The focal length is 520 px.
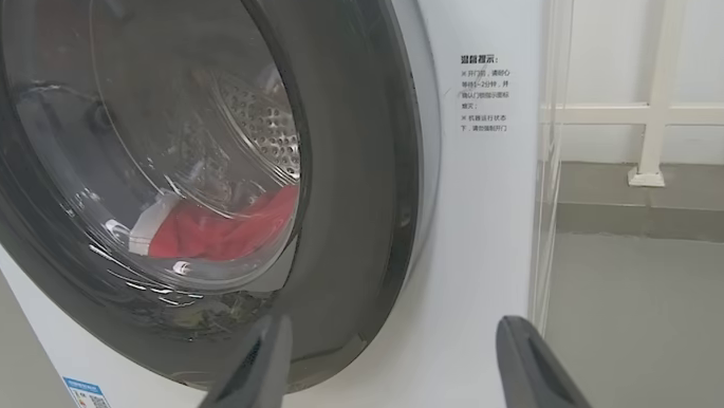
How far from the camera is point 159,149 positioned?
1.547ft

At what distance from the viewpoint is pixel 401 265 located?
31.3cm

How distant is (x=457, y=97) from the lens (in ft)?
1.030

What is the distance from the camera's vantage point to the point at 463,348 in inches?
15.16

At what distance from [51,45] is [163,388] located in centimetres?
35.3

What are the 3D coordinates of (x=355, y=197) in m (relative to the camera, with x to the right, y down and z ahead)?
(-0.004, -0.004, 0.312)

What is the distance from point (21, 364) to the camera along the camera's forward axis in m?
0.866

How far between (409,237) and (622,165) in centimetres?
83.0

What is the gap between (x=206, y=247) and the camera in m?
0.477

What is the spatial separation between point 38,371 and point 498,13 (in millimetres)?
911

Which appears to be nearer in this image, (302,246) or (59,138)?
(302,246)

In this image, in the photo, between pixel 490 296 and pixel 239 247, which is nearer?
pixel 490 296

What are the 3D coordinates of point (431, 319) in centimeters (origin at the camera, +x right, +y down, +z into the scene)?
(5.2, 8.8, 38.5)

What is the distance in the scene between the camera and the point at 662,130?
87.4 centimetres

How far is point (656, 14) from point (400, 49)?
0.742 metres

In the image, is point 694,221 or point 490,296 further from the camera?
point 694,221

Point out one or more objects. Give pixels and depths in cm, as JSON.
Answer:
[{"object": "drum", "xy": [262, 121], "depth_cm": 42.4}]

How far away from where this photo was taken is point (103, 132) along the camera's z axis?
0.488 m
